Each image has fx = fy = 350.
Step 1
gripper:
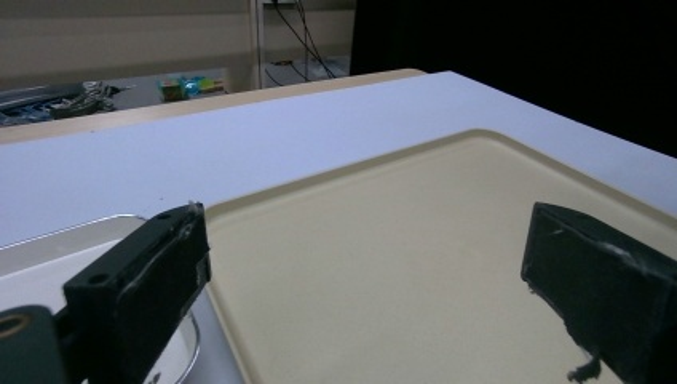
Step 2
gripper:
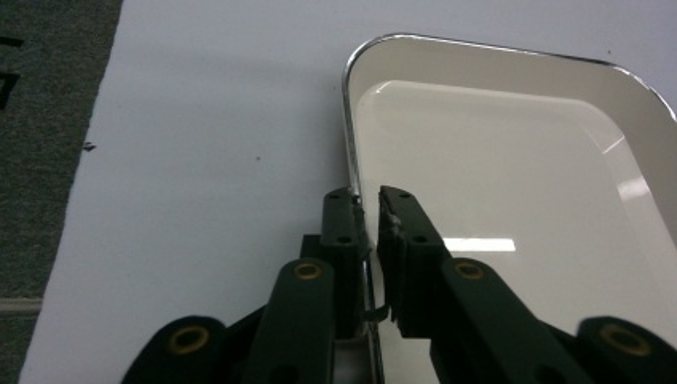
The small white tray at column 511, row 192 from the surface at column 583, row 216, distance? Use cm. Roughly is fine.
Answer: about 4 cm
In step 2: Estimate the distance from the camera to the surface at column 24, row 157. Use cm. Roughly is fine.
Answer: about 69 cm
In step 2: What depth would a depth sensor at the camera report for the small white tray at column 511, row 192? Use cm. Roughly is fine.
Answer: about 15 cm
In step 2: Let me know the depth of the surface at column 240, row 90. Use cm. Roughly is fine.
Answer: about 14 cm
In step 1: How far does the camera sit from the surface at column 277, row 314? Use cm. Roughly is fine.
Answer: about 23 cm
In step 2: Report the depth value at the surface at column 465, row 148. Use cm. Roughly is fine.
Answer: about 15 cm
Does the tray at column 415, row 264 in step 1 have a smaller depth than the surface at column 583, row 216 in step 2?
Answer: nope
